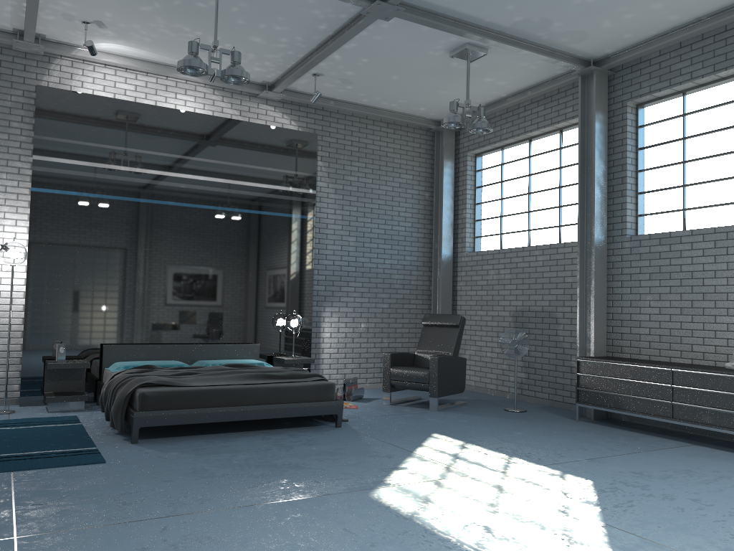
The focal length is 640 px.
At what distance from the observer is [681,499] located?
3.96 meters

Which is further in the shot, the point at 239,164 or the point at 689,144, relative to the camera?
the point at 239,164

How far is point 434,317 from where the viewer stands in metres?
8.12

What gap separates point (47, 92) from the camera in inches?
276

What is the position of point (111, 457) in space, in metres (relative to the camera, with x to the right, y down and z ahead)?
(-1.88, 1.34, 4.68)

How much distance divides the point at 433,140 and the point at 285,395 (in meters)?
5.39

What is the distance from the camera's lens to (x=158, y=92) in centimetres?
776

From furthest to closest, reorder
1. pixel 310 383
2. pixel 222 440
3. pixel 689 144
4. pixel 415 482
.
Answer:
pixel 689 144, pixel 310 383, pixel 222 440, pixel 415 482

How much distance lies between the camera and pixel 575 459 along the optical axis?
4.99m

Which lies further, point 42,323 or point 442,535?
point 42,323

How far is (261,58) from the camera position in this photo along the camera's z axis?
736 cm

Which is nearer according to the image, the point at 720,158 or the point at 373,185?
the point at 720,158

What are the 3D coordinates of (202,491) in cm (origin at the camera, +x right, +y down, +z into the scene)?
(-100, 132, 387)

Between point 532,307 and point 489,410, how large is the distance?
1580 mm

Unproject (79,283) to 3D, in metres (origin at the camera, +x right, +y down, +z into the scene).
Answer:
(-3.21, 0.09, 7.12)

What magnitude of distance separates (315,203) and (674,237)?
4509 millimetres

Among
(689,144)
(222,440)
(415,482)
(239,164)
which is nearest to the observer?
(415,482)

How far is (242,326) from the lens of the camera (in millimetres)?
8034

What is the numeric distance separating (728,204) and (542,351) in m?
2.76

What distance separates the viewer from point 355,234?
907cm

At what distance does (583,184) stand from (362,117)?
3434 millimetres

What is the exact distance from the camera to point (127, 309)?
24.1 ft

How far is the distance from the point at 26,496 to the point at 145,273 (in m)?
4.04
